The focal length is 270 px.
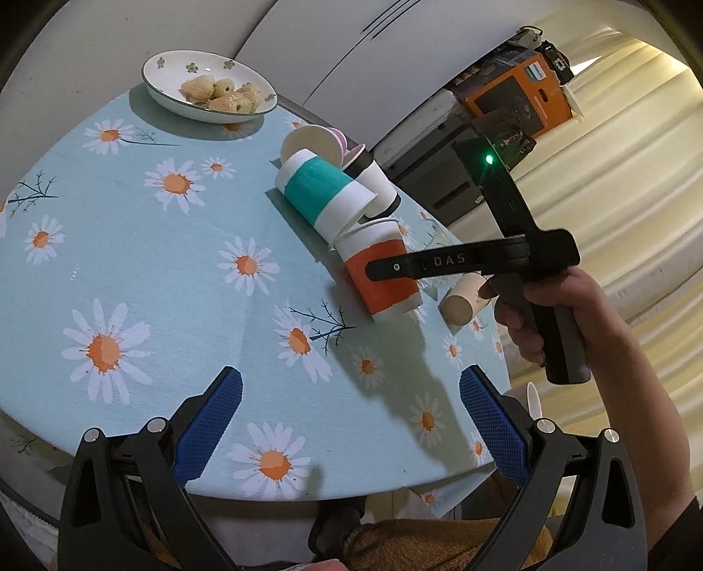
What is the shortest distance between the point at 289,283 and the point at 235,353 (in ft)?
0.27

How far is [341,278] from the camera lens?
11.13 inches

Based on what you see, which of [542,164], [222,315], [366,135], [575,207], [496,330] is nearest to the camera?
[222,315]

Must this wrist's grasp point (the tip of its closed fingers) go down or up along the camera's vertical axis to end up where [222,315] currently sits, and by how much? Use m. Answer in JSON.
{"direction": "up", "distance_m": 0.020}

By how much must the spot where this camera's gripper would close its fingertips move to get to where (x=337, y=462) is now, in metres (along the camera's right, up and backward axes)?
(-0.012, -0.097, -0.053)

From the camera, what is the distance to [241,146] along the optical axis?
0.869 ft

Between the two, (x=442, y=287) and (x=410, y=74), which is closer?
(x=442, y=287)

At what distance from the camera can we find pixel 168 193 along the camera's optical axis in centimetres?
18.1

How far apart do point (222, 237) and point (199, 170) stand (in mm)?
83

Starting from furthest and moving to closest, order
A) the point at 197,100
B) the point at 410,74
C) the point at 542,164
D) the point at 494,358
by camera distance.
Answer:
the point at 410,74 > the point at 542,164 > the point at 494,358 > the point at 197,100

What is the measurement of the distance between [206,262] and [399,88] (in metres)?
1.50

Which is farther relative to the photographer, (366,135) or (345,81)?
(366,135)

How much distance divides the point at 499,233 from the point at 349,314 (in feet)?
3.72

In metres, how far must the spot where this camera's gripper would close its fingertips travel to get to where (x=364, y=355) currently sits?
0.13

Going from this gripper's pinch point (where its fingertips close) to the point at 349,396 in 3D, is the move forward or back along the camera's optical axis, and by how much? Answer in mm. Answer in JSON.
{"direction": "forward", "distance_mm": 92}

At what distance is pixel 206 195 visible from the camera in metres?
0.21

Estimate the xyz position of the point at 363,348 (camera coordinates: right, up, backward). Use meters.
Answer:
(0.010, -0.052, -0.260)

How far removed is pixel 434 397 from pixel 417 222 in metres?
0.33

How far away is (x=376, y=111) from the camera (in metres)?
1.27

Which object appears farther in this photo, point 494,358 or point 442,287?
point 494,358

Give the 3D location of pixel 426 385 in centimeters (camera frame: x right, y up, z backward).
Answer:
(8.6, -10.7, -29.9)

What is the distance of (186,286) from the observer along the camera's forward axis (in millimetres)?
167

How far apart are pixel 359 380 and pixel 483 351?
1.064 feet

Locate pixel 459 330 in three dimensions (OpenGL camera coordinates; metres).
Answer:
(0.174, -0.060, -0.417)

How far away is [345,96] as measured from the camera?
119.3cm

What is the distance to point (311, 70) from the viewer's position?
104.8cm

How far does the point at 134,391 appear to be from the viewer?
114 millimetres
